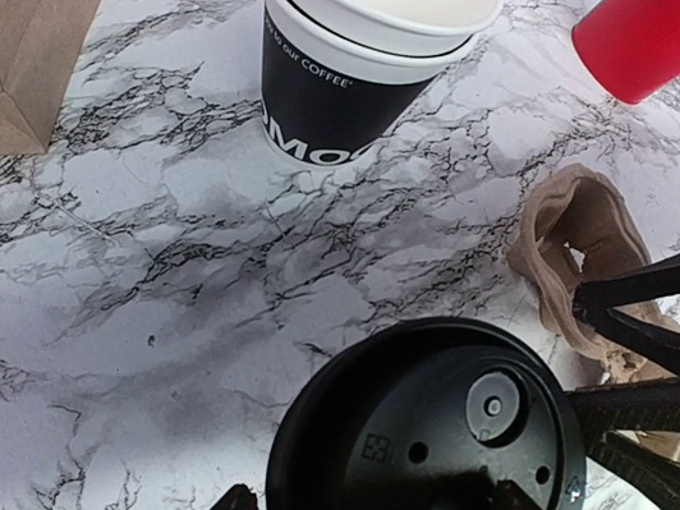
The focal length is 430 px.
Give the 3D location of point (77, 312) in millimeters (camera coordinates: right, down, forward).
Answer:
(-127, 26, 181)

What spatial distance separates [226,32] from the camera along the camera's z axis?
0.25 meters

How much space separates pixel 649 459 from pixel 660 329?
0.252 feet

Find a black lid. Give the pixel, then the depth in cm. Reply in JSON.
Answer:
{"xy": [426, 451], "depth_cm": 8.5}

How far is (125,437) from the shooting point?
171 mm

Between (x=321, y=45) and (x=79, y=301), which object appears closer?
(x=321, y=45)

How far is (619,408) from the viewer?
0.296ft

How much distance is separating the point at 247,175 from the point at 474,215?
13.5cm

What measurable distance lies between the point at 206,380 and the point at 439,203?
160 millimetres

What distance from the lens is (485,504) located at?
0.276 ft

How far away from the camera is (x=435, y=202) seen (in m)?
0.25

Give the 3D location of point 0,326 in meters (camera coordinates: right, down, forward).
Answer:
(-0.169, 0.032, 0.167)

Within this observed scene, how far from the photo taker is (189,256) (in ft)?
0.67

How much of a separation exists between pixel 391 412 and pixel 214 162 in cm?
17.7

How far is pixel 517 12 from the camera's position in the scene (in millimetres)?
338

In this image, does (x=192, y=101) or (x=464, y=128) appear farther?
(x=464, y=128)

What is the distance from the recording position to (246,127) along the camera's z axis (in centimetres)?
23.1

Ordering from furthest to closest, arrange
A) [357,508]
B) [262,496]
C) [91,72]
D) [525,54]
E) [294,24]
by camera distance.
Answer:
[525,54], [91,72], [262,496], [294,24], [357,508]
